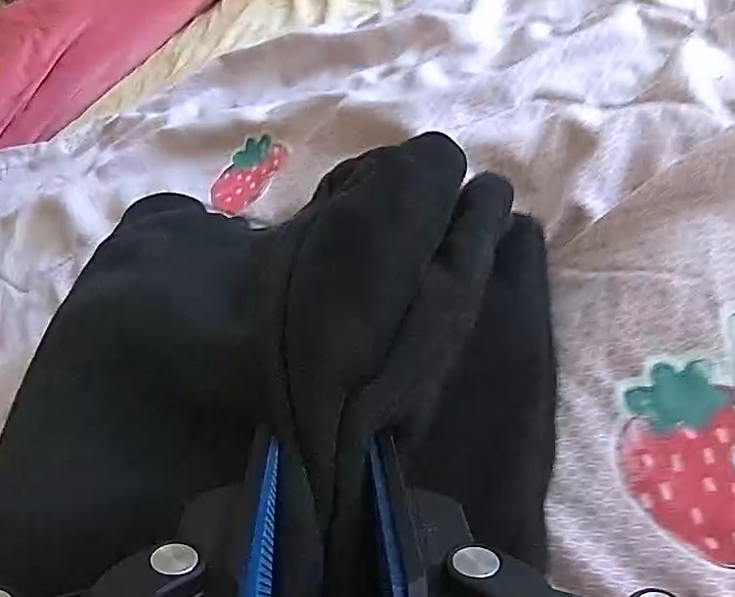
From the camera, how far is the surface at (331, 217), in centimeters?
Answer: 17.5 centimeters, roughly.
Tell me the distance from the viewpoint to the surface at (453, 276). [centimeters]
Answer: Around 15.2 centimeters.
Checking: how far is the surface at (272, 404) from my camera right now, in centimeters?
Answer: It's roughly 13.3 centimeters from the lens.
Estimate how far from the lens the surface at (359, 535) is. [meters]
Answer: Somewhere near 0.109 meters.
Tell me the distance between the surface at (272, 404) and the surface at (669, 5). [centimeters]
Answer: Around 33.7 centimeters.
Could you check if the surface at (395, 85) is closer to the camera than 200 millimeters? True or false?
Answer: False
